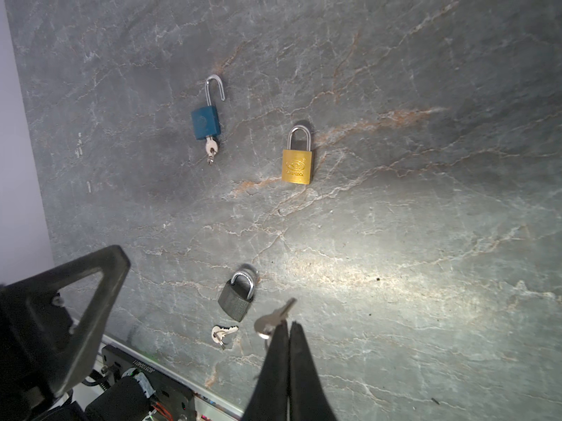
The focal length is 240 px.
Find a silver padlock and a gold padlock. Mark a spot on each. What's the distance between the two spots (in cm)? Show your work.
Silver padlock: at (235, 299), depth ≈ 23.5 cm
Gold padlock: at (296, 162), depth ≈ 18.6 cm
Offset in the image plane ≈ 13.3 cm
Depth offset = 23.5 − 18.6 = 4.9 cm
Distance = √(offset in the image plane² + depth offset²) = √(13.3² + 4.9²) = 14.2 cm
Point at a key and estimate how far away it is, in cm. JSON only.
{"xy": [268, 322], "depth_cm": 23.9}
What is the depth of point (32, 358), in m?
0.132
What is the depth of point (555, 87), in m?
0.126
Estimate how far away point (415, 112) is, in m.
0.156
